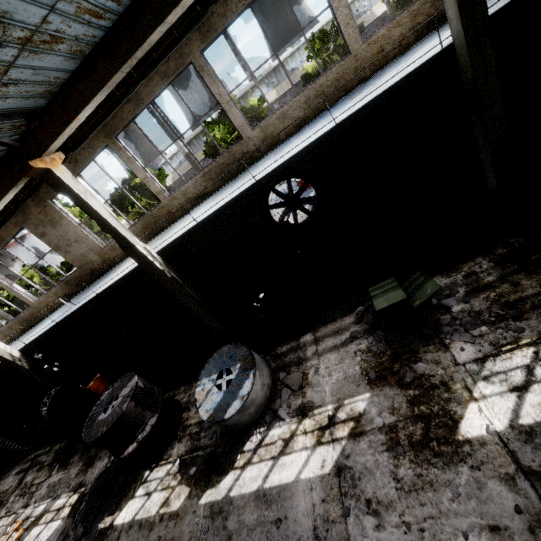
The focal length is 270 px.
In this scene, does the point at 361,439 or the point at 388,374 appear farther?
the point at 388,374

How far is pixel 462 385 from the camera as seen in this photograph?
193 inches

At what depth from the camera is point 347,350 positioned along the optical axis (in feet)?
22.6

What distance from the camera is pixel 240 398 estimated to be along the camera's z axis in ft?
21.6

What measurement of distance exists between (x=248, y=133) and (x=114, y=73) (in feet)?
14.2

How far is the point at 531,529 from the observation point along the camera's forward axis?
3.40 meters

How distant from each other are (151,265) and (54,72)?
6129 millimetres

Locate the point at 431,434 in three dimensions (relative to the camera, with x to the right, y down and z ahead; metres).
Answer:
(2.78, 2.82, 4.67)

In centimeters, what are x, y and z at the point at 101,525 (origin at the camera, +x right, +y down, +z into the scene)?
(-471, 711, 755)

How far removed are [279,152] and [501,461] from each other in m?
8.78

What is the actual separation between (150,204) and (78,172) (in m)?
17.5

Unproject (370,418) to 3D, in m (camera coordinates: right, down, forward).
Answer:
(2.01, 2.96, 5.42)

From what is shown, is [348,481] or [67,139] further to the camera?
[67,139]

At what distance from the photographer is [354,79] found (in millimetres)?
8477

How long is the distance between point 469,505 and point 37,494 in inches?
579

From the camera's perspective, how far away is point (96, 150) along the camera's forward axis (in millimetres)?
9734

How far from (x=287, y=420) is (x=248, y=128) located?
8989 millimetres

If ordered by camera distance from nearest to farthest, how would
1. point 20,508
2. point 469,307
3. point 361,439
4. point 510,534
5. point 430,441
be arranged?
point 510,534
point 430,441
point 361,439
point 469,307
point 20,508

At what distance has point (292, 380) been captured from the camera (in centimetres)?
721

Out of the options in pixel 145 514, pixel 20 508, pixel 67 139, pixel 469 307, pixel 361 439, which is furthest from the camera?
pixel 20 508

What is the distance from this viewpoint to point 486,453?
4.11 meters

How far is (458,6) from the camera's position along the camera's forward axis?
529cm

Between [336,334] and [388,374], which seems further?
[336,334]
